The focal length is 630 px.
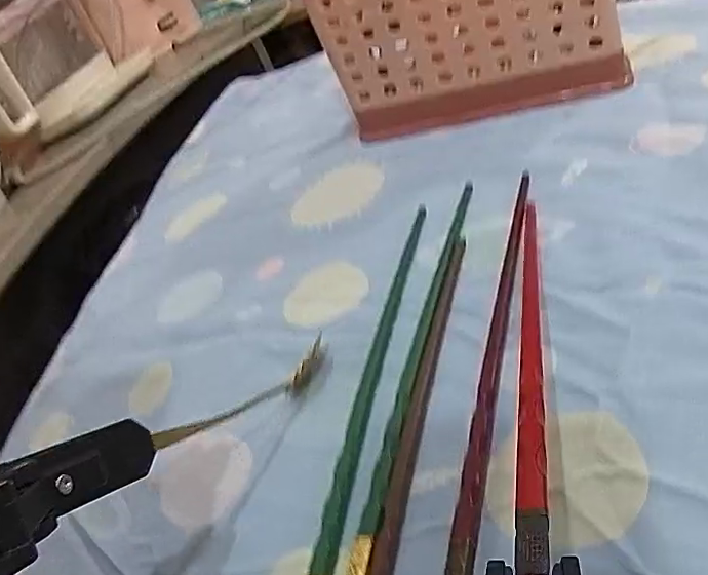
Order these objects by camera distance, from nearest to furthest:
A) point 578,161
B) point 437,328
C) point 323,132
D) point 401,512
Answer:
point 401,512 → point 437,328 → point 578,161 → point 323,132

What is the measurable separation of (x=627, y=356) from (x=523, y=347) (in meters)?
0.040

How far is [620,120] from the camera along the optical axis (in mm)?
329

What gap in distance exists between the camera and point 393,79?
0.401 metres

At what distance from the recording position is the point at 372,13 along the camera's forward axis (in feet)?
1.222

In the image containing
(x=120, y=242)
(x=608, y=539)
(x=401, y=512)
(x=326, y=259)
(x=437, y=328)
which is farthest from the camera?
(x=120, y=242)

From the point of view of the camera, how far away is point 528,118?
371 mm

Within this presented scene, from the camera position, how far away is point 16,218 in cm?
53.8

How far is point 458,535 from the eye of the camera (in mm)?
184

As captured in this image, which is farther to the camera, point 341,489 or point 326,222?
point 326,222

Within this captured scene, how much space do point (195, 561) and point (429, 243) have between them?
0.591 ft

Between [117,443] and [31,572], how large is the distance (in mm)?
159

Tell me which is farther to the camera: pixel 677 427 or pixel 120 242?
pixel 120 242

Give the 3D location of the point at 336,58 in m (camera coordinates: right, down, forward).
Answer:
(-0.019, -0.151, 0.404)

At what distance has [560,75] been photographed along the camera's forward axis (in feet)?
1.206

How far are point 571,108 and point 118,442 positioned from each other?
12.12 inches

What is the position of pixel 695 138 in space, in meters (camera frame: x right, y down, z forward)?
(0.168, -0.085, 0.291)

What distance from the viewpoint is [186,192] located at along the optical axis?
525 mm

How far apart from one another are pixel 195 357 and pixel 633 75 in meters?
0.310

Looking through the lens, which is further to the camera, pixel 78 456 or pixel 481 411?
pixel 481 411

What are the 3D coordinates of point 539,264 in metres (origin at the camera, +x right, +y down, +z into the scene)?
(0.077, -0.011, 0.262)

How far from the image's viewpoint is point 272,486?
0.788 feet

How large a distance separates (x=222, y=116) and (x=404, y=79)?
0.294m
